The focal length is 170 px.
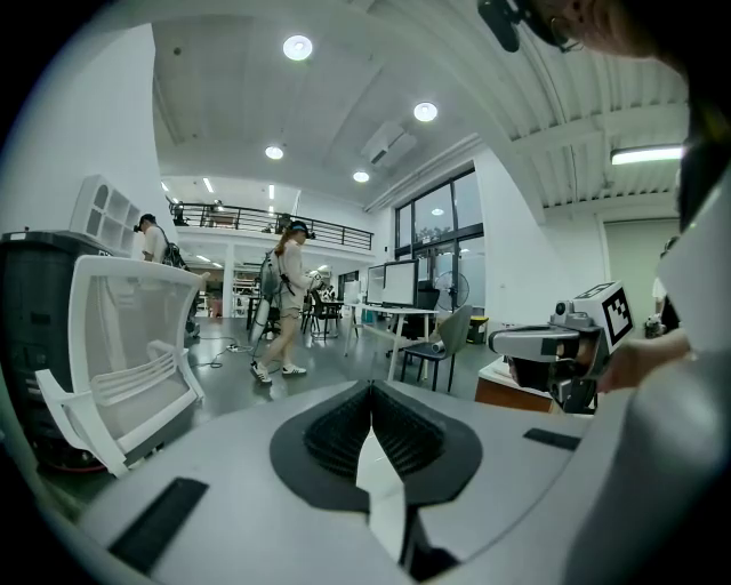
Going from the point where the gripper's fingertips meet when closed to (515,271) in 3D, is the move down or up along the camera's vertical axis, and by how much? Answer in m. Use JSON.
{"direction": "up", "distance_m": 0.516}

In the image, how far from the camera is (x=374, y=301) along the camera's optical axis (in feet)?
6.76

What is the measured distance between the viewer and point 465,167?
3649 mm

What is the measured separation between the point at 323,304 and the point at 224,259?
4066 mm

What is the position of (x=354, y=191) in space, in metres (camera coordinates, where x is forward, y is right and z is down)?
(6.225, -0.546, -4.109)

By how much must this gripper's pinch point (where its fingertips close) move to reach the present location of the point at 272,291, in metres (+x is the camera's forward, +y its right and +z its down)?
(1.297, -0.853, -0.081)

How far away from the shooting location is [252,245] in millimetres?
4636

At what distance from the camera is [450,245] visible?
433.3 centimetres

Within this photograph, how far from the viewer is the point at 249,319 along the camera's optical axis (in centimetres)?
333.2

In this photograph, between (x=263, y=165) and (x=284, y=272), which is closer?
(x=284, y=272)

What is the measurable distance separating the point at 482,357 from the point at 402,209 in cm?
543.9

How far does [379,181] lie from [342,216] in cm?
199.1

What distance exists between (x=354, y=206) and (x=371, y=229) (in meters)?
1.17

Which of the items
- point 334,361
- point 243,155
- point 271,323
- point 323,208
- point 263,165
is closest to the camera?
point 334,361

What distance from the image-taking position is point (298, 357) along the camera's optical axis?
7.095 ft

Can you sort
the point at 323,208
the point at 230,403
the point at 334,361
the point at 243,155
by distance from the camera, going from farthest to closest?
1. the point at 323,208
2. the point at 243,155
3. the point at 334,361
4. the point at 230,403

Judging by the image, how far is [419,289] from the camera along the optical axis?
2538 millimetres

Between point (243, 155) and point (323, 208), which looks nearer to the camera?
point (243, 155)

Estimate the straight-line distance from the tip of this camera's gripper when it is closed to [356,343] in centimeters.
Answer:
307.4

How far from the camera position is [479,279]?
3.70 meters

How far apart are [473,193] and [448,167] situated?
1.05 m

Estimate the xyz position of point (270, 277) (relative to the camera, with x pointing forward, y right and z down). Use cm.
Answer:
(139.0, -86.1, -15.7)

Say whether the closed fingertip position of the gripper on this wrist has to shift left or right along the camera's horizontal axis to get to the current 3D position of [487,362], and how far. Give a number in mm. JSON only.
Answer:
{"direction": "right", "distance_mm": 1702}

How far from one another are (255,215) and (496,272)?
6.95 metres

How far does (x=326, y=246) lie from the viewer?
5.78 meters

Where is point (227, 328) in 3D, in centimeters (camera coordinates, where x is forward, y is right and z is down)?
(310.6, -304.4, 72.6)

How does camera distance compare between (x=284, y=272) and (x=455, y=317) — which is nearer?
(x=455, y=317)
